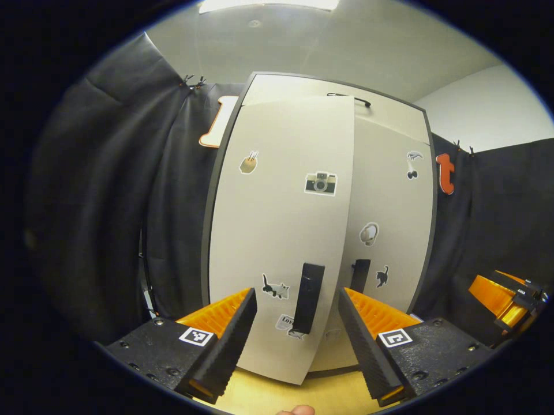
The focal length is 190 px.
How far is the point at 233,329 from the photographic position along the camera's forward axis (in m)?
0.080

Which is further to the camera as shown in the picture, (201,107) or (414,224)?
(201,107)

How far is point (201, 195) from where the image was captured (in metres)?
0.730

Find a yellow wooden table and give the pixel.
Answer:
[277, 395]

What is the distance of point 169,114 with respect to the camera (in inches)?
26.20

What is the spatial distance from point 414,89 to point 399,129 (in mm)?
1585

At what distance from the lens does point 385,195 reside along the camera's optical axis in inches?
11.34

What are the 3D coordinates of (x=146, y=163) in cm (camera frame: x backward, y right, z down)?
(-62.1, -56.1, -20.8)

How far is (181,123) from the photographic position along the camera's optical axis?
0.730 meters

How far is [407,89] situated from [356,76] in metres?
0.535

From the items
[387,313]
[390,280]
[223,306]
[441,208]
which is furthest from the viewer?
[441,208]

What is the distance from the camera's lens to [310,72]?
1231mm

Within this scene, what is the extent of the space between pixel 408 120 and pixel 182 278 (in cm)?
106.8

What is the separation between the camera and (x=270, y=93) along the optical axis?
1.195ft

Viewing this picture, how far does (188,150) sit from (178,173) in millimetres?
129

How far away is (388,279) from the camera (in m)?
0.277

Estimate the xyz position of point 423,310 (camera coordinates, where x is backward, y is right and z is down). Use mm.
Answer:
(-648, 831, 694)

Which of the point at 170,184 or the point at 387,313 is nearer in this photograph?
the point at 387,313
